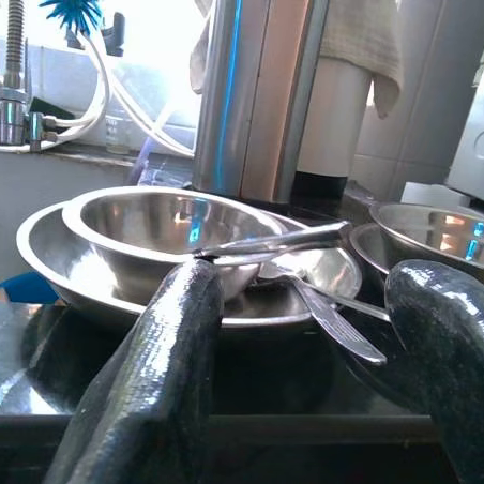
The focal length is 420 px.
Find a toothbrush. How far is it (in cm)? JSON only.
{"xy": [73, 16], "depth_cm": 42.2}
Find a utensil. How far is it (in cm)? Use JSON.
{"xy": [59, 243], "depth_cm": 23.1}
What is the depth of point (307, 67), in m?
0.408
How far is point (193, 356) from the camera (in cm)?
6.6
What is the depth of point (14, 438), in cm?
14.6
